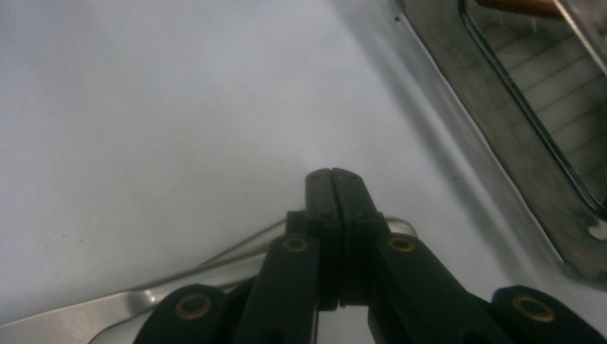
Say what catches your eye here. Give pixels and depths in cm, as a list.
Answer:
- handles (108, 313): 11.7 cm

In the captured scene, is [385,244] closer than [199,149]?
Yes

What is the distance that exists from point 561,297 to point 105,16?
232 mm

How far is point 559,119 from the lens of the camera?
4.96 inches

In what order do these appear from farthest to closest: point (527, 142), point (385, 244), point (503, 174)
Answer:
point (503, 174), point (527, 142), point (385, 244)

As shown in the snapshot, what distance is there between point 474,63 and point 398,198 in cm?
5.7

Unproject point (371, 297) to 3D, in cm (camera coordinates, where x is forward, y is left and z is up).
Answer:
(7.7, -1.7, -3.1)

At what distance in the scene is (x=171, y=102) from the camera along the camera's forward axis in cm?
13.9

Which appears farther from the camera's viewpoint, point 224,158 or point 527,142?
point 224,158

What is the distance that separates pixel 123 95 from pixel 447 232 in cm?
15.3

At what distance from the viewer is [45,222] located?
0.137 m

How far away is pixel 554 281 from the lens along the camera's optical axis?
0.401ft

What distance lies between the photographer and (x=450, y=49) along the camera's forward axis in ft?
0.388

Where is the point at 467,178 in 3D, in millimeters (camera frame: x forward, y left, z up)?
(128, -68, -2)

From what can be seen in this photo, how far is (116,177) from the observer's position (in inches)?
5.40

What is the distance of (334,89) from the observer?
0.135m

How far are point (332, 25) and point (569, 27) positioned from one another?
98 millimetres

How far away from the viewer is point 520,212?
4.92 inches
